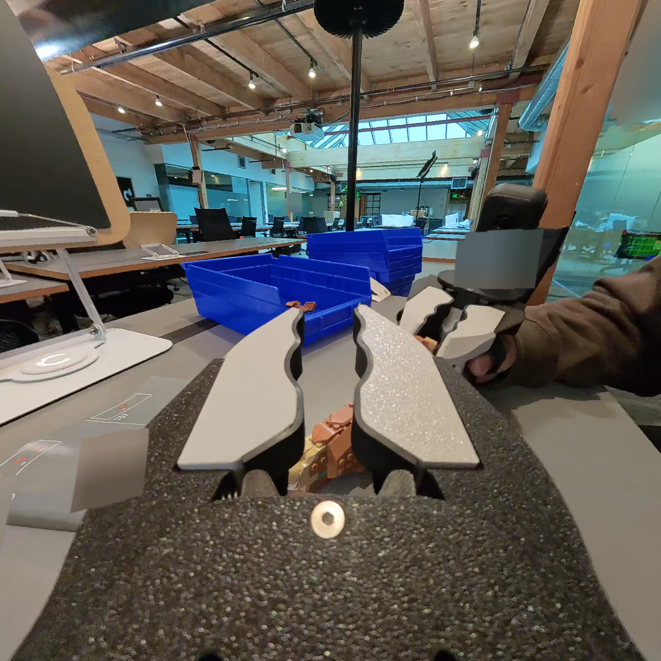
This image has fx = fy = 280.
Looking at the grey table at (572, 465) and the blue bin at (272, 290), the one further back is the blue bin.
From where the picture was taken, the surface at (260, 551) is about 46 mm away.
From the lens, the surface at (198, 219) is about 2881 mm away.
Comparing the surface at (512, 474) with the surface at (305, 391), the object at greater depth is the surface at (305, 391).
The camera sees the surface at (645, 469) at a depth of 225 mm.
